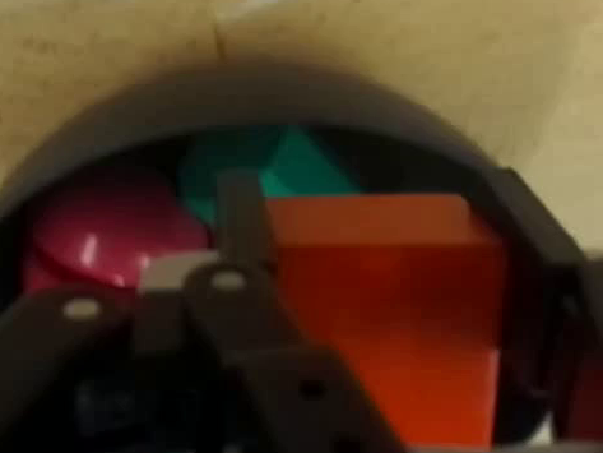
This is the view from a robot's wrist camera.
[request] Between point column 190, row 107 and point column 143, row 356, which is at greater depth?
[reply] Point column 190, row 107.
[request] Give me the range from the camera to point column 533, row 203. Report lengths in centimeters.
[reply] 16.0 centimetres.
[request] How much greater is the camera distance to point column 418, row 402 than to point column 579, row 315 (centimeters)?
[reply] 3.4 centimetres.
